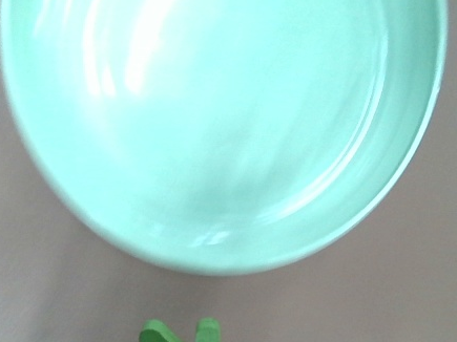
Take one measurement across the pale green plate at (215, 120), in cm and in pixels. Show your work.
Actual span ≈ 19.5 cm
Edges: (16, 123), (428, 123)
Span in pixels = 428 − 16 = 412 px
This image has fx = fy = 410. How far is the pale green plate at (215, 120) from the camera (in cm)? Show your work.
Distance = focal length × actual span / span in pixels = 410 × 19.5 / 412 = 19.4 cm
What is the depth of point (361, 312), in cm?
25.3
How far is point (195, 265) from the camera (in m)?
0.204
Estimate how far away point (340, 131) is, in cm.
21.3
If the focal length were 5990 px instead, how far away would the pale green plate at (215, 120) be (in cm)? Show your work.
Distance = focal length × actual span / span in pixels = 5990 × 19.5 / 412 = 283.5 cm
